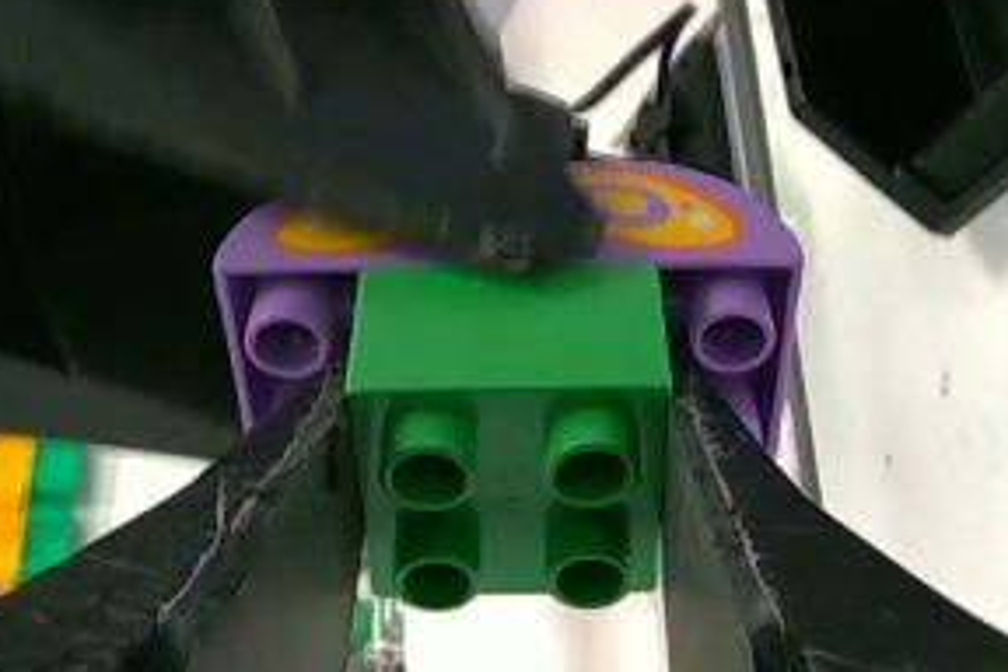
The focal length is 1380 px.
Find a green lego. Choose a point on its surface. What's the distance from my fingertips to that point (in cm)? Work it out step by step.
Where the fingertips would meet: pixel (512, 393), depth ≈ 14.9 cm
Green lego: pixel (509, 397), depth ≈ 13.4 cm
Ahead = object depth - fingertip depth = 13.4 - 14.9 = -1.5 cm
Right of the fingertips ≈ 0.0 cm
Down from the fingertips ≈ -0.2 cm
Straight-line distance = sqrt(ahead^2 + right^2 + down^2) = sqrt((-1.5)^2 + 0.0^2 + (-0.2)^2) = 1.5 cm
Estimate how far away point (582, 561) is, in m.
0.15
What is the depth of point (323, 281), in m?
0.15
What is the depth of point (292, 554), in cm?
10.2
